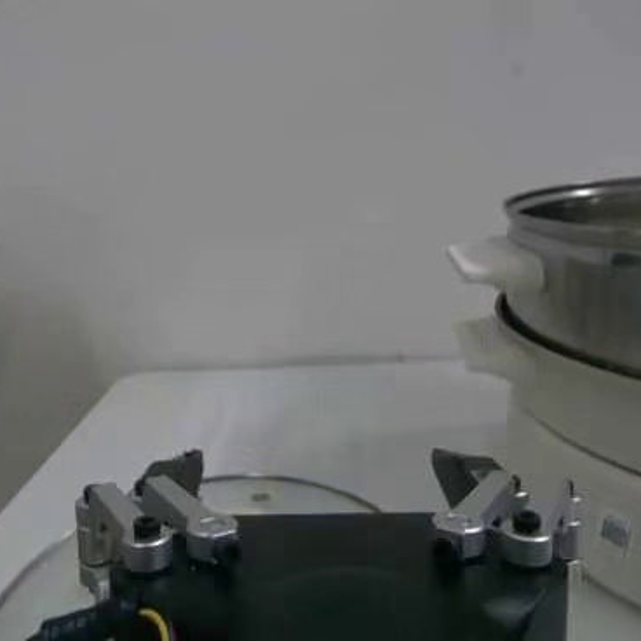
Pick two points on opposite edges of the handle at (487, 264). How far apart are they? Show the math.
Physical size ≈ 5.0 cm
Edge pixels: (455, 264), (542, 264)
Apparent size = 542 − 455 = 87 px
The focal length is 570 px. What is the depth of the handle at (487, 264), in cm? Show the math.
Distance from the camera = focal length × physical size / apparent size = 570 × 5.0 / 87 = 32.8 cm
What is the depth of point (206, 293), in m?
0.710
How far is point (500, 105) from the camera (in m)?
0.612
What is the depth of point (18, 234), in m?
0.710
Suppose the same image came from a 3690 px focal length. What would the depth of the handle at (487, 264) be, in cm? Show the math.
Distance from the camera = focal length × physical size / apparent size = 3690 × 5.0 / 87 = 212.1 cm
